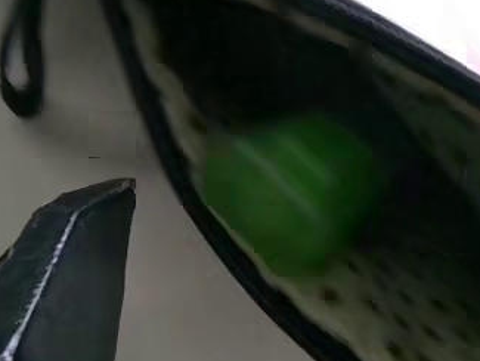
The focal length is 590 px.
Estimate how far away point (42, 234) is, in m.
0.073
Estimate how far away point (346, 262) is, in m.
0.114
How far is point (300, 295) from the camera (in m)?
0.114
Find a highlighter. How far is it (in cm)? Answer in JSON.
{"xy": [293, 185], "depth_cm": 11.3}
